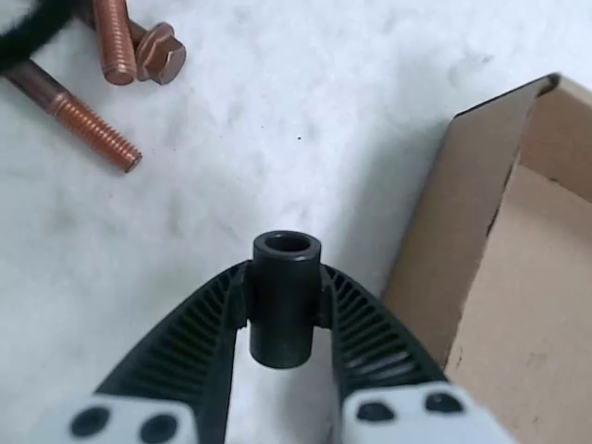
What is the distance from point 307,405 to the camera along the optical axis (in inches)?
6.58

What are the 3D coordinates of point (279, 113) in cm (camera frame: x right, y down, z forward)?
(-1.0, -4.3, 16.5)

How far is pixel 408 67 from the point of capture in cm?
18.0

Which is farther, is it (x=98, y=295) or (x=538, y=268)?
(x=538, y=268)

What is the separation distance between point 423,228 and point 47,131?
14.5cm

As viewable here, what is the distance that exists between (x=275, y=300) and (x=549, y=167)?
15.0 centimetres

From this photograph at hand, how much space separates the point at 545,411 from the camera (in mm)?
202

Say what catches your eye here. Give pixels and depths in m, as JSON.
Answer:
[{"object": "black sleeve", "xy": [285, 294], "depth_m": 0.119}, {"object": "cardboard box", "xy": [435, 251], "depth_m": 0.158}]

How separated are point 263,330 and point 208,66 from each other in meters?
0.10

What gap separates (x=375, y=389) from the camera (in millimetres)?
81

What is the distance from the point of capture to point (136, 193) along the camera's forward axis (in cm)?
15.1

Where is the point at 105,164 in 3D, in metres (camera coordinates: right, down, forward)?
(-0.071, -0.021, 0.149)

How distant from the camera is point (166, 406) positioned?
0.07 meters

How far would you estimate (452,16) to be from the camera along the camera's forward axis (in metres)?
0.19

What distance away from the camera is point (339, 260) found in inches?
6.80

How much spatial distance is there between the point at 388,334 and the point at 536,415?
5.99 inches

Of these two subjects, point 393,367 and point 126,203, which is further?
point 126,203

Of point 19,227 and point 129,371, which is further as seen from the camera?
point 19,227
